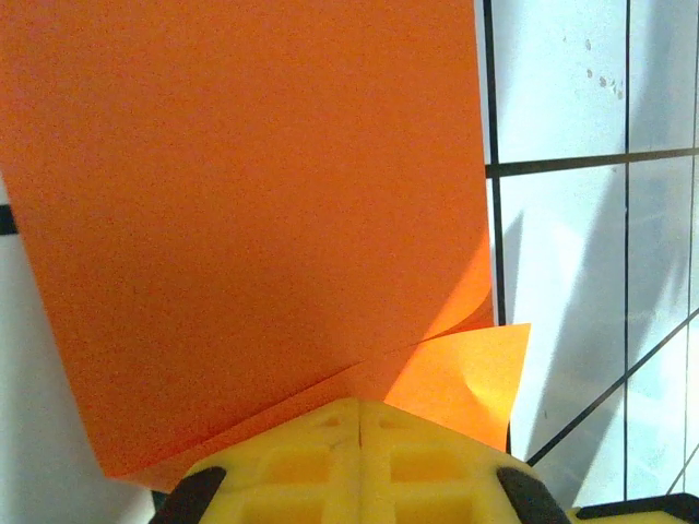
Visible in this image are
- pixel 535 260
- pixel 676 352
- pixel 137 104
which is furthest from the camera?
pixel 676 352

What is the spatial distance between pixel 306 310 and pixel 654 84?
209 mm

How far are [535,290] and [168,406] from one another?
117 millimetres

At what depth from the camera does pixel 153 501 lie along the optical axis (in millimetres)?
70

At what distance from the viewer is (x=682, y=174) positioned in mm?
232

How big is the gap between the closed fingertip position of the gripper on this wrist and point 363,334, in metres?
0.019

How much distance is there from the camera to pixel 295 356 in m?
0.085

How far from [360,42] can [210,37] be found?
0.108 ft

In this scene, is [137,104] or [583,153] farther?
[583,153]

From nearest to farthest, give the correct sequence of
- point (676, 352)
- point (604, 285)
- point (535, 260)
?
point (535, 260), point (604, 285), point (676, 352)

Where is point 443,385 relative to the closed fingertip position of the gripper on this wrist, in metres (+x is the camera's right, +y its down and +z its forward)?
(0.024, -0.002, 0.020)

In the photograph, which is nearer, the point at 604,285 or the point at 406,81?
the point at 406,81

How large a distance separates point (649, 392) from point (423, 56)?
8.63 inches

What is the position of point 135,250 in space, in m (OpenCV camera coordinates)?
(-0.032, -0.002, 0.066)

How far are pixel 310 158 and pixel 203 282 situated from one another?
0.102 feet

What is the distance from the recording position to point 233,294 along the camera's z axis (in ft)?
0.251

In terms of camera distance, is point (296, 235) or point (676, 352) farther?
point (676, 352)

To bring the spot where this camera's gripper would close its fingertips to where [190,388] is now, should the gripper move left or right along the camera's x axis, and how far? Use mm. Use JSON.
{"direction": "left", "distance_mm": 28}

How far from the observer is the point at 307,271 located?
86 mm

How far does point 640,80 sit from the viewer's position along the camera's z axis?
0.186 metres

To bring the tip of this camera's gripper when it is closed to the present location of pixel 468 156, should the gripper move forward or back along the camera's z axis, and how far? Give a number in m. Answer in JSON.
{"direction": "forward", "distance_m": 0.020}

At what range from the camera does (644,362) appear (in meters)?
0.217

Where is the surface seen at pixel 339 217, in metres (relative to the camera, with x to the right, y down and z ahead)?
(-0.002, -0.010, 0.090)

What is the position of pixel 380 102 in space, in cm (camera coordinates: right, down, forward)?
(0.7, -3.5, 9.4)

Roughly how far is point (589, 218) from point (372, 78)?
115 millimetres

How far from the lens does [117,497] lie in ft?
0.219

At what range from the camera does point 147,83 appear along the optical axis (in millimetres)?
65
